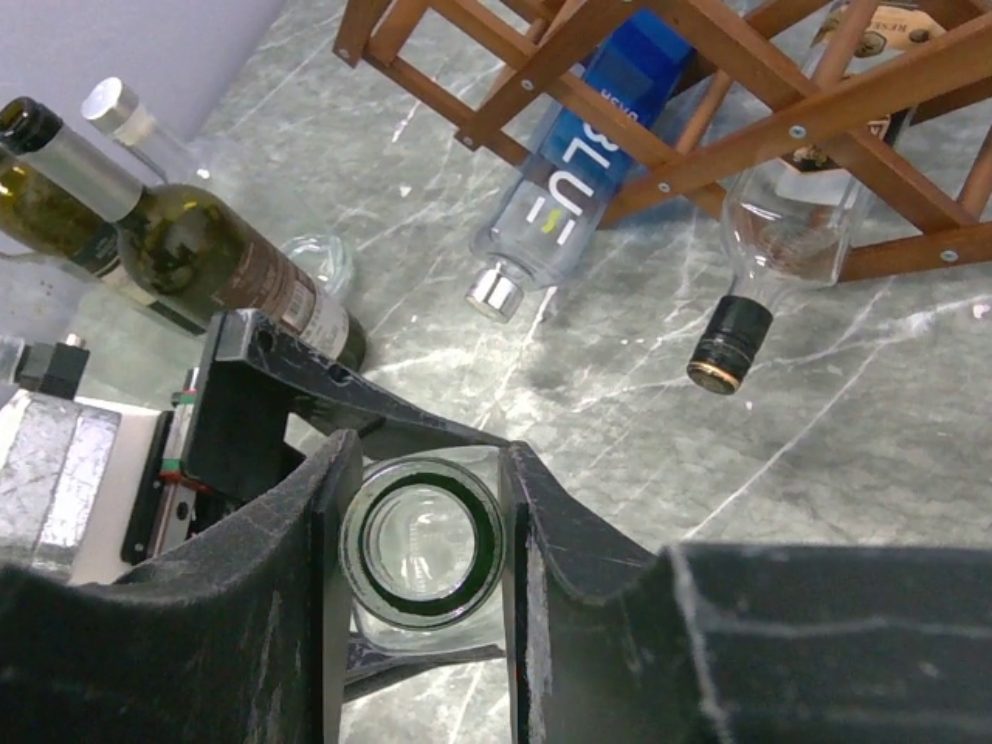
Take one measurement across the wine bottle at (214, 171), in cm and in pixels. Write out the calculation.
Actual size: about 23.8 cm
Opposite edges: (93, 89), (352, 265)
Apparent size = sqrt((352 - 93)^2 + (265 - 89)^2) = 313 px
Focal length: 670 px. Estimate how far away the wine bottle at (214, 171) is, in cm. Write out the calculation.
Distance from the camera = focal length * actual size / apparent size = 670 * 23.8 / 313 = 50.9 cm
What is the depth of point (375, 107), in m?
0.67
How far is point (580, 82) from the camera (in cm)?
38.9
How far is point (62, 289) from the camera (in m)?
0.44
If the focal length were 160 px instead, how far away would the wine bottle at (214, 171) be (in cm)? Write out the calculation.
Distance from the camera = focal length * actual size / apparent size = 160 * 23.8 / 313 = 12.2 cm
